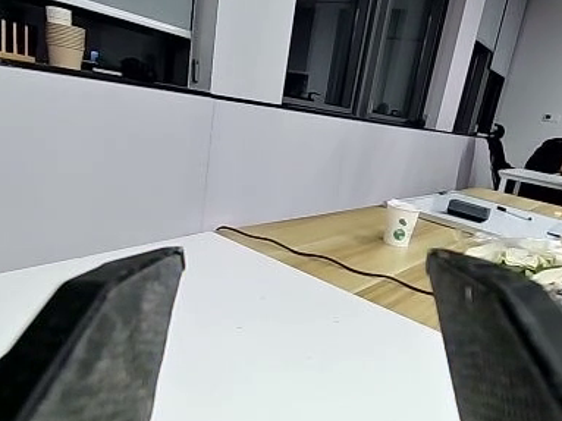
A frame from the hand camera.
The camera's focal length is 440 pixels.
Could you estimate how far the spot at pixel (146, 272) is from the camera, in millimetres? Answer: About 81 mm.
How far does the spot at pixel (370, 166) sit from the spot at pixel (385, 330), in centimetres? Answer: About 74.7 cm.
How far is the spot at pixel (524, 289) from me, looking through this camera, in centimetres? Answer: About 7.0 cm.
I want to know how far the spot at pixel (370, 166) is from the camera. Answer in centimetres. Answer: About 118.4 cm.
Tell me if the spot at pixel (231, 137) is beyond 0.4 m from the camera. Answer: Yes.
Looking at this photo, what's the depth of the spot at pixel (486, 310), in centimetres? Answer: About 7.0 cm.
